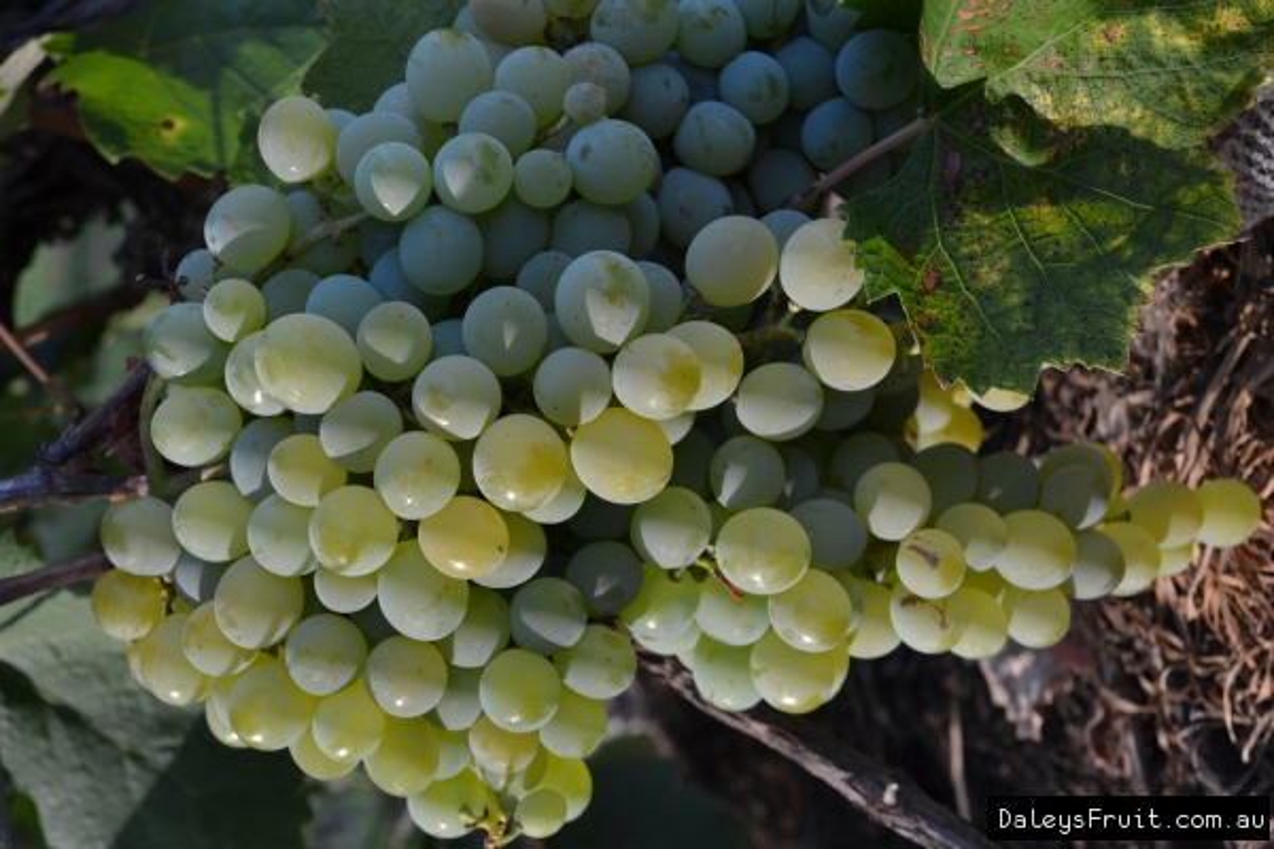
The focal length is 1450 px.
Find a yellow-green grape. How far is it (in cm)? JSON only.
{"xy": [623, 457], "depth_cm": 21.4}
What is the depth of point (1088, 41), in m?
0.230
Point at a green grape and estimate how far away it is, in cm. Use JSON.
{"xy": [308, 364], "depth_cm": 21.2}
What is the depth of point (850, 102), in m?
0.247
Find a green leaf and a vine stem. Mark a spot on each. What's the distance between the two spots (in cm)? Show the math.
Green leaf: at (1030, 238), depth ≈ 23.3 cm
Vine stem: at (861, 162), depth ≈ 24.1 cm
Gap in the image plane ≈ 2.9 cm
Depth gap = 24.1 − 23.3 = 0.8 cm
Total distance = √(gap in the image plane² + depth gap²) = √(2.9² + 0.8²) = 3.0 cm
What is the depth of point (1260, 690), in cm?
29.7
